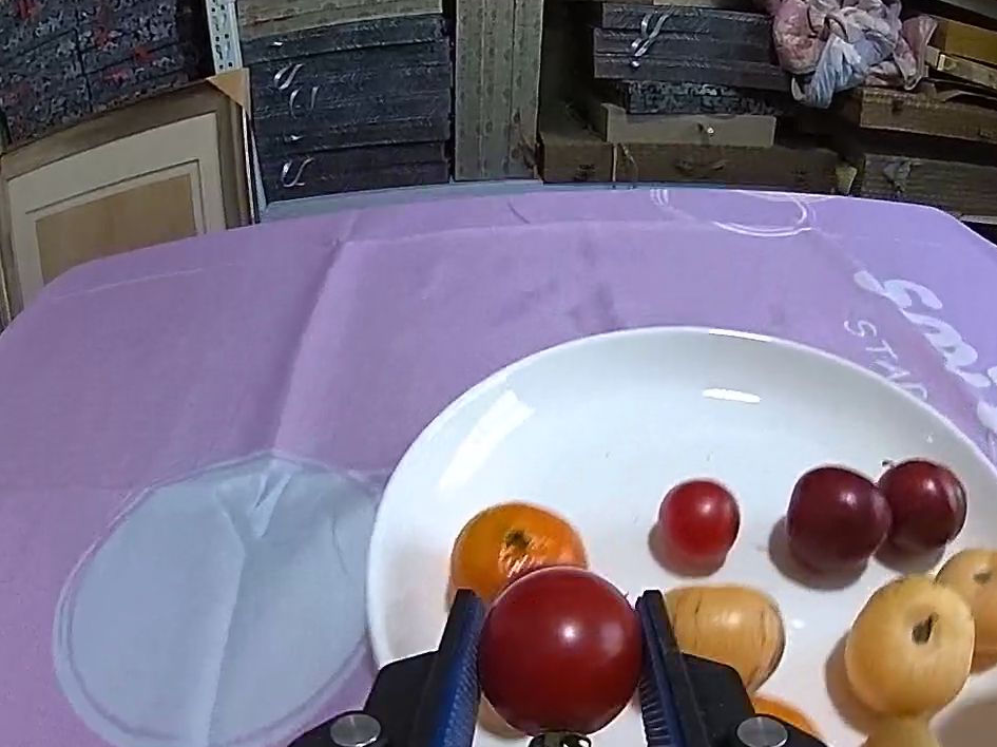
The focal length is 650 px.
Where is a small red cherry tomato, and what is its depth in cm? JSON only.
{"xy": [701, 514], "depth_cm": 23.0}
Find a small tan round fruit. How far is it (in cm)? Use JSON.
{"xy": [912, 632], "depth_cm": 17.6}
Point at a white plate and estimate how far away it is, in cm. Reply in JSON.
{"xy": [589, 427], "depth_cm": 29.1}
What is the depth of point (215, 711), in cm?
19.8
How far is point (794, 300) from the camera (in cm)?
41.6
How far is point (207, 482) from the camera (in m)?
0.28
